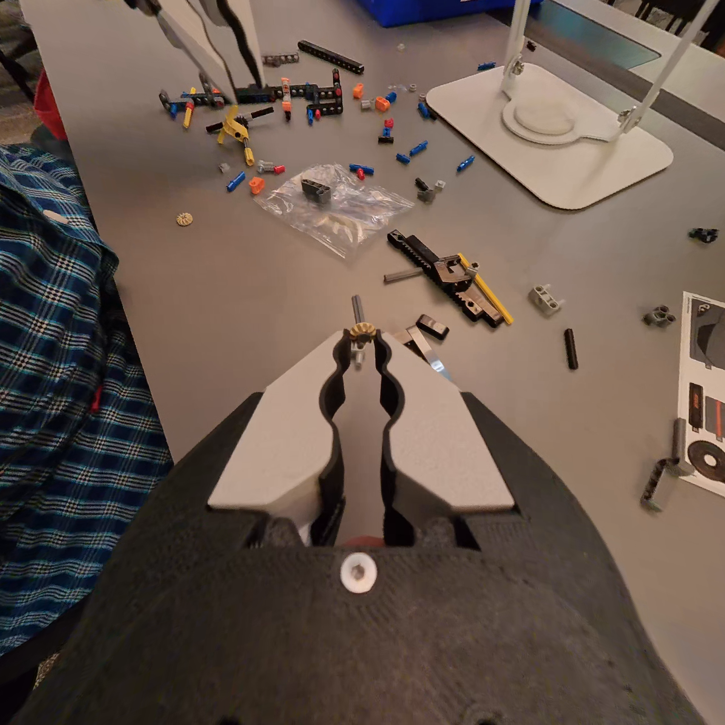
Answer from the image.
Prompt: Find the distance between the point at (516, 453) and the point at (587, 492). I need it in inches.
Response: Roughly 5.7 in.

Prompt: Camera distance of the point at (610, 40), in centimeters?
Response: I'd estimate 41.3 cm.

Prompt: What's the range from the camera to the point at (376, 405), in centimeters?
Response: It's 19.7 cm away.

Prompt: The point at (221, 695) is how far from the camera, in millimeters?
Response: 38 mm or so.

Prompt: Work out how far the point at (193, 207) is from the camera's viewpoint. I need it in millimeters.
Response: Roughly 272 mm.

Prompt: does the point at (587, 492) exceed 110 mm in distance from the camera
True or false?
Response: True

